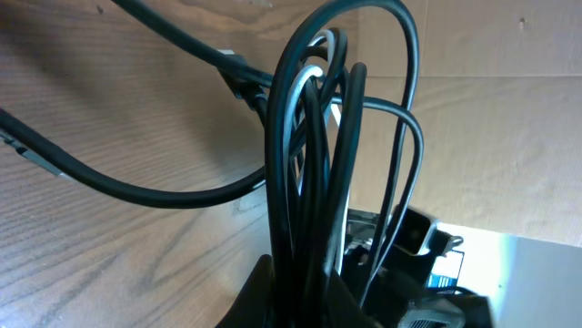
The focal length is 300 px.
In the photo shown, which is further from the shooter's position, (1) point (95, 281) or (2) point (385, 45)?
(2) point (385, 45)

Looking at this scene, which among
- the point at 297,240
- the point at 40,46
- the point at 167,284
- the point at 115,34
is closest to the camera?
the point at 297,240

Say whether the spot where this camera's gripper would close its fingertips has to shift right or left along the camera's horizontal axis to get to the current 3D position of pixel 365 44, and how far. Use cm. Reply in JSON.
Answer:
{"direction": "right", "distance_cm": 19.5}

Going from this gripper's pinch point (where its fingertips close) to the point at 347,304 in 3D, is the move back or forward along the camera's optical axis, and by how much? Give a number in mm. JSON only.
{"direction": "back", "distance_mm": 33}

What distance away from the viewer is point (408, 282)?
0.871ft

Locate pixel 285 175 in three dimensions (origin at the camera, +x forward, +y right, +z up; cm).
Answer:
(8.5, -0.2, -0.3)

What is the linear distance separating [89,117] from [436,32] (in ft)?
2.55

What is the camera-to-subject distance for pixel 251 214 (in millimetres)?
424

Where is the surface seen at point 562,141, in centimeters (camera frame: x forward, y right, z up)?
(69.9, 64.4, 5.5)

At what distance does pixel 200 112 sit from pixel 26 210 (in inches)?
6.49

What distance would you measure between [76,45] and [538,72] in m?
0.88

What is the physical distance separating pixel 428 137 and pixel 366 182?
0.22 metres

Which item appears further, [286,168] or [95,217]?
[95,217]

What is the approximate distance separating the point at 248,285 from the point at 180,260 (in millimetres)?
269

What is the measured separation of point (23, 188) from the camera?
0.589 feet

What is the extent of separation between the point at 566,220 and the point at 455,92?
0.42 m

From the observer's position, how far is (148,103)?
0.25m

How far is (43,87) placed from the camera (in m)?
0.18

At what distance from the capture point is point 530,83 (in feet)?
2.27

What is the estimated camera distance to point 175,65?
10.62 inches

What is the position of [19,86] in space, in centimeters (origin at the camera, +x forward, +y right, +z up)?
(17.1, -16.0, 4.6)

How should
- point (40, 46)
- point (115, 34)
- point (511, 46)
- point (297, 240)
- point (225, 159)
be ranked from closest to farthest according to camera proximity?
point (297, 240)
point (40, 46)
point (115, 34)
point (225, 159)
point (511, 46)

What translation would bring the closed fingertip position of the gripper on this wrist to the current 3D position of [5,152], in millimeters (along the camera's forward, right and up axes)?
(74, -166, 41)

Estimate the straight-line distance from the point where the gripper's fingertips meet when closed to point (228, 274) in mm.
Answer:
325

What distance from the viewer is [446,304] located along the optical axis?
240 millimetres

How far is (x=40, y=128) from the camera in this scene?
18.3 centimetres

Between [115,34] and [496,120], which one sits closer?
[115,34]
